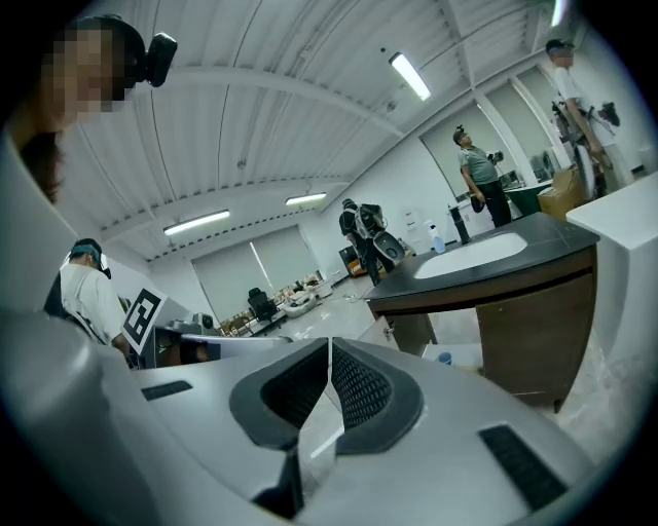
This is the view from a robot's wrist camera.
> Report the depth value at the surface at <374, 175>. Measure in metres.
~3.74 m.
> Report the depth value at the surface at <253, 250>. Measure in metres.
~4.28 m.
> Report the depth value at the surface at <300, 227>. Measure in metres.
~5.12 m.
> Report the depth value at the surface at <234, 280>. Measure in metres.
~3.82 m.
> Report the depth value at the surface at <442, 159>. Measure in metres.
~2.58 m.
> Report the depth value at the surface at <280, 242>. Measure in metres.
~4.77 m.
